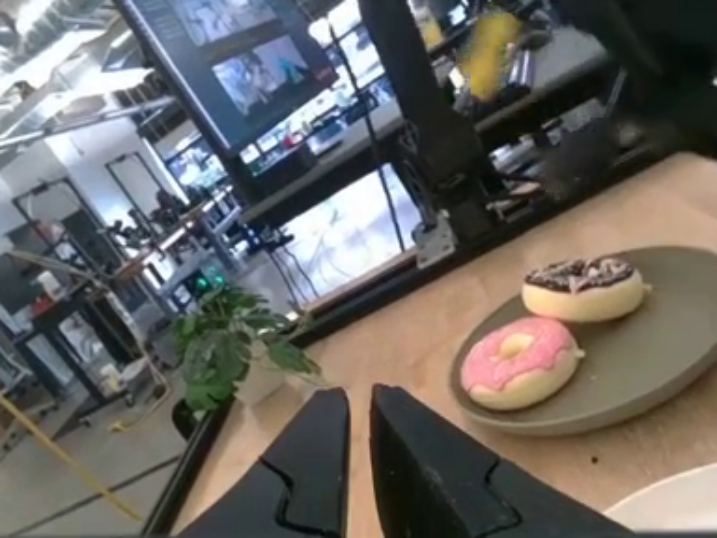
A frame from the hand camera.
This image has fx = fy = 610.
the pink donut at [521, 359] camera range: 42.4 cm
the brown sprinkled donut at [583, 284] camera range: 45.8 cm
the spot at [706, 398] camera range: 34.9 cm
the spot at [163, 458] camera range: 265.2 cm
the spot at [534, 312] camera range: 48.5 cm
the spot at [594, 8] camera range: 29.4 cm
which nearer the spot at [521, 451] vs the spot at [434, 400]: the spot at [521, 451]
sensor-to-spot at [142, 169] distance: 449.7 cm
